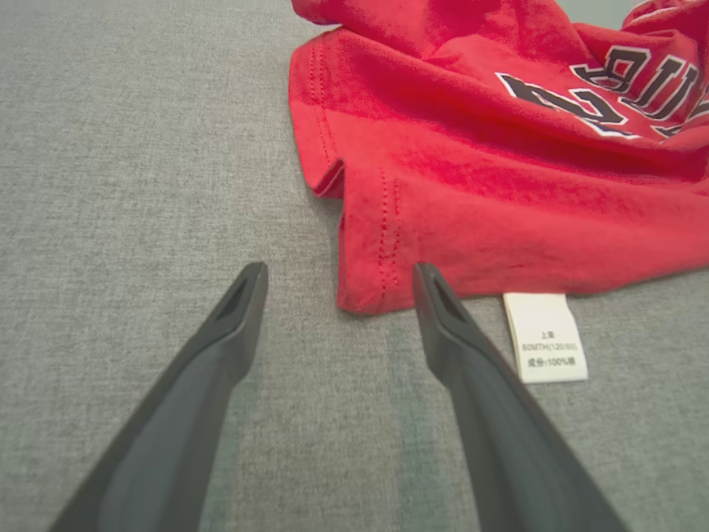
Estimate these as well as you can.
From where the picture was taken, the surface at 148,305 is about 110 mm away.
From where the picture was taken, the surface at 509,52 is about 249 mm away.
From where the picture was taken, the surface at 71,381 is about 96 mm away.
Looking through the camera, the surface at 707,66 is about 216 mm away.
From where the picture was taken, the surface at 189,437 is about 63 mm away.
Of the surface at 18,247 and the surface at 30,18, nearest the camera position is the surface at 18,247.
